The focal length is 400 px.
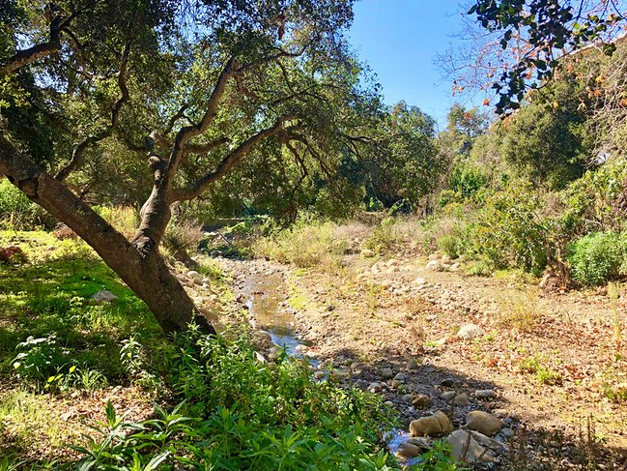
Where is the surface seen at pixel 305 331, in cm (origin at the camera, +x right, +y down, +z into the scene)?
(-16, 207, 872)

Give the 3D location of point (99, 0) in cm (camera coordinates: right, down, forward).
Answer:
(-247, -271, 468)

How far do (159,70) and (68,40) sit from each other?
1.77 metres

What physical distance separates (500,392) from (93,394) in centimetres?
459

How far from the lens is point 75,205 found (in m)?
3.88

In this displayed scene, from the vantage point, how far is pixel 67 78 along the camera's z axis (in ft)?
23.5

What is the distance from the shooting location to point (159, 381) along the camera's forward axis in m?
3.70

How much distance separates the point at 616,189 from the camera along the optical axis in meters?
7.89

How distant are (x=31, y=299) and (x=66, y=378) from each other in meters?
2.76

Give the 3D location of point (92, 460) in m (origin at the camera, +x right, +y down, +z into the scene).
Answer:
(-0.97, 0.99, 1.79)

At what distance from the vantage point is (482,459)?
3531 millimetres

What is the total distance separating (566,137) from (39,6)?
711 inches

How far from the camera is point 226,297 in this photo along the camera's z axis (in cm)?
1072

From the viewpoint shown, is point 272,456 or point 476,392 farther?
point 476,392

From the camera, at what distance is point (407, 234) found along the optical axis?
1453 cm

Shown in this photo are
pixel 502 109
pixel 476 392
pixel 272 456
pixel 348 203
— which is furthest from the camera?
pixel 348 203

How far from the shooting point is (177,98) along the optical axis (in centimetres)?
695

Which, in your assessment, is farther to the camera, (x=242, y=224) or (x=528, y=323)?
(x=242, y=224)

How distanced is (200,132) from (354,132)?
2.69m

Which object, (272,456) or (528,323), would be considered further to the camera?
(528,323)

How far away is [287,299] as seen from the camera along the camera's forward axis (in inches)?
444

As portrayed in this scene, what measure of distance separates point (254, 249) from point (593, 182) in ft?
42.6

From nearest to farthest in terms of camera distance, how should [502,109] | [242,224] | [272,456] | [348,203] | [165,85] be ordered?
[272,456] < [502,109] < [165,85] < [348,203] < [242,224]
